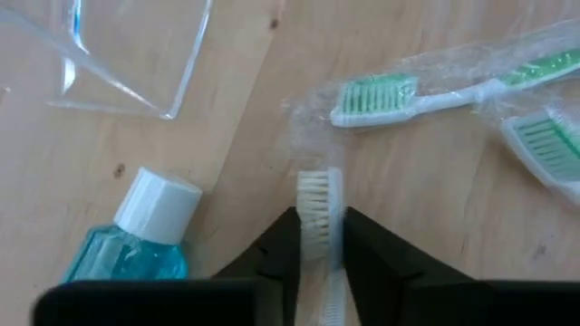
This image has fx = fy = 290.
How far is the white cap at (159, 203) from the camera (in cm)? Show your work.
True size ≈ 2.0 cm
Edge pixels: (143, 238), (171, 177)
Size in the image = √((171 - 143)² + (238 - 177)²) = 67 px
Distance = focal length · true size / size in the image = 290 · 2.0 / 67 = 8.7 cm
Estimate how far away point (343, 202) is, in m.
0.102
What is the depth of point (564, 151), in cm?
10.2
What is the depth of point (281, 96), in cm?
11.2
